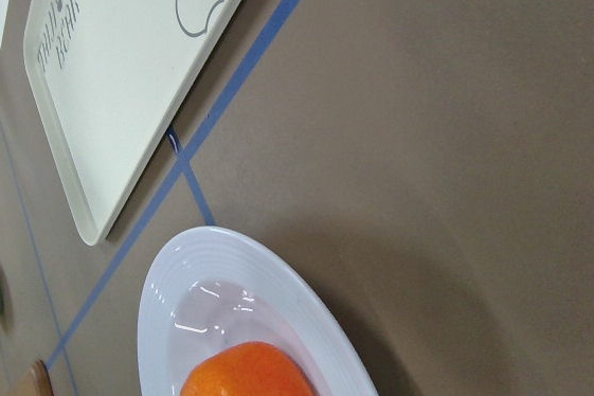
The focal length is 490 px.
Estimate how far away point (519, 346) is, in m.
0.173
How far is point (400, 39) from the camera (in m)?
0.198
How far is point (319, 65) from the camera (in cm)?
23.3
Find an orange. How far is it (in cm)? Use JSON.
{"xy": [249, 388], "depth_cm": 23.0}
